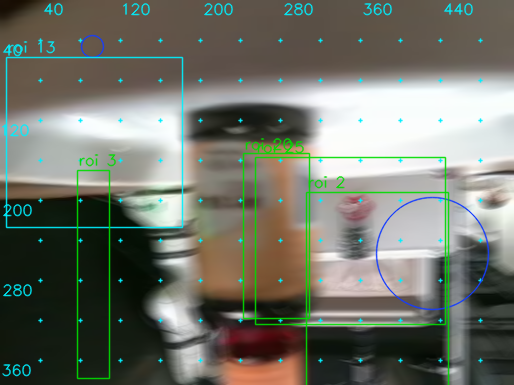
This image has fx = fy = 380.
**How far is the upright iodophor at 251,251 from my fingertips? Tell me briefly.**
Something like 6.2 cm.

